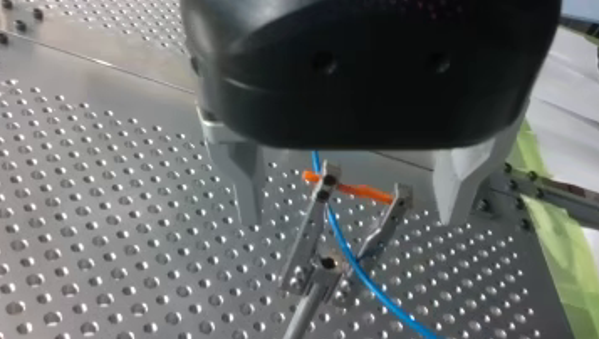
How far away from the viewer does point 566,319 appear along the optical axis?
38.9cm

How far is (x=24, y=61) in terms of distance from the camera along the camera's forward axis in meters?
0.449

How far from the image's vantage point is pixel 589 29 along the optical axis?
3.619 ft

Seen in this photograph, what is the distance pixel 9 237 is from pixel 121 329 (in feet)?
0.305

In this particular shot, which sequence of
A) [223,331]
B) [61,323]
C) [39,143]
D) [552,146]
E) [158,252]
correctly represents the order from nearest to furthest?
[61,323] < [223,331] < [158,252] < [39,143] < [552,146]

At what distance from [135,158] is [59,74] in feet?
0.399

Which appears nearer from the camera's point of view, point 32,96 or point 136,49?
point 32,96

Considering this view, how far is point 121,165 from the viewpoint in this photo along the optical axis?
38.3 centimetres

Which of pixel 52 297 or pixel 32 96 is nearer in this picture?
pixel 52 297

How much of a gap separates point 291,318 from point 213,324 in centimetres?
4.9

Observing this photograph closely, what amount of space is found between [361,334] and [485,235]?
0.177m

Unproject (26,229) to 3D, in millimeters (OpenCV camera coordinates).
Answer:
(-167, 37, 318)

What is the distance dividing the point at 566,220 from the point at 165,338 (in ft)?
1.286

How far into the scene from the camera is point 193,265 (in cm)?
33.4

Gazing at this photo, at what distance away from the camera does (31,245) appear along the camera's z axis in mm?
310

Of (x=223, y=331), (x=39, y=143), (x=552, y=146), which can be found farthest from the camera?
(x=552, y=146)

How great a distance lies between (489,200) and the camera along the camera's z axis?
1.575 ft

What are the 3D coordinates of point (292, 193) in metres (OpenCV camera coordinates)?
(-0.005, 0.020, 0.412)

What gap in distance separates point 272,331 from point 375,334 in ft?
0.226

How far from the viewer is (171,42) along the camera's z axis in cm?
54.5

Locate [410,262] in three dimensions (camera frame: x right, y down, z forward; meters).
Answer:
(0.086, 0.072, 0.389)

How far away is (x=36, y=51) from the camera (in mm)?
465

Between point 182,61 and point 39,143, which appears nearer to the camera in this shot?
point 39,143
